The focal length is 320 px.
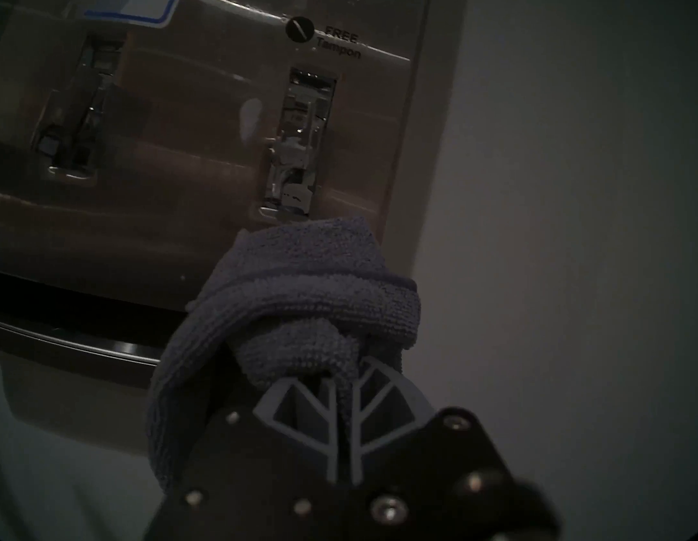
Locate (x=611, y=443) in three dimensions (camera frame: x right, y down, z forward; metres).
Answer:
(0.362, 0.237, 0.359)

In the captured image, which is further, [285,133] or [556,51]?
[556,51]

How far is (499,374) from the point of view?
295mm

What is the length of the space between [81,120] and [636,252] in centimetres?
51.1

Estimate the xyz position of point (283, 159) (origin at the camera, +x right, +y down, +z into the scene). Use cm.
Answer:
(-3.6, -6.2, 17.2)

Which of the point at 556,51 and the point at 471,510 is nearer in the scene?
the point at 471,510

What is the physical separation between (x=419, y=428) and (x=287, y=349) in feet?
0.149

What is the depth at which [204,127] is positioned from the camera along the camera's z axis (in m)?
0.160

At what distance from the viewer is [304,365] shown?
97 mm

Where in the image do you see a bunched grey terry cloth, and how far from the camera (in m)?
[306,292], 0.100 m

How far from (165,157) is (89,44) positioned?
86 mm

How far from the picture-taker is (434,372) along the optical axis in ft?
0.909

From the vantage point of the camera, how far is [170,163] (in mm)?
159

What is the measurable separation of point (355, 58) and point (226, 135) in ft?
0.282

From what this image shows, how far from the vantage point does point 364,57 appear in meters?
0.171

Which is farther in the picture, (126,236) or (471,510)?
(126,236)

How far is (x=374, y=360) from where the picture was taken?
10.9cm

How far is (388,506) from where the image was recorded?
0.171 feet
